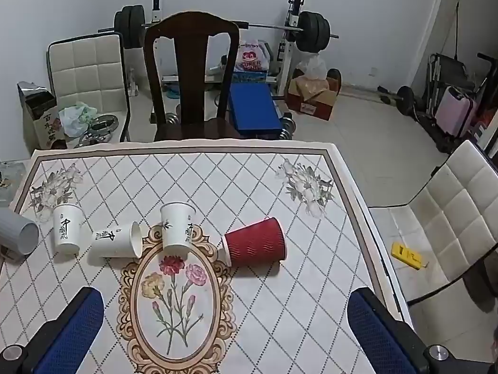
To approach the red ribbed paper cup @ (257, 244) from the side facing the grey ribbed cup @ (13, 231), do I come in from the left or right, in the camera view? left
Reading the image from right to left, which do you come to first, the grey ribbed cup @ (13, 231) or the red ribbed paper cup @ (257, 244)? the red ribbed paper cup
